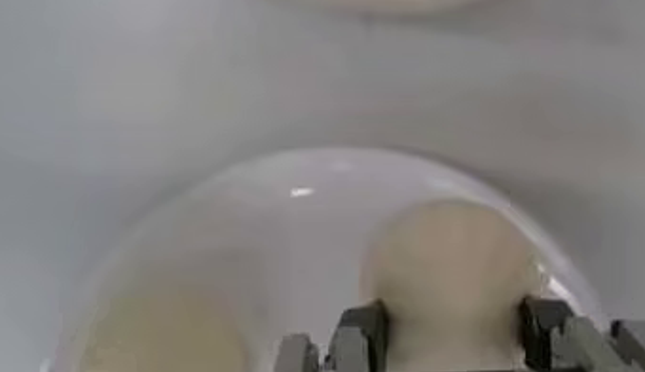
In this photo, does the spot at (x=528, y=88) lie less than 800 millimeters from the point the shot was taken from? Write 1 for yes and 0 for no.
1

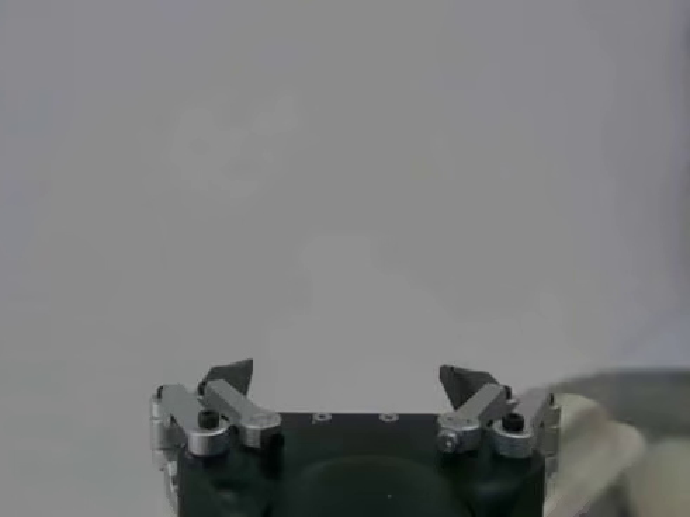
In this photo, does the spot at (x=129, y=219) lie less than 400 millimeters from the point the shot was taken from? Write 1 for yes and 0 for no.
0

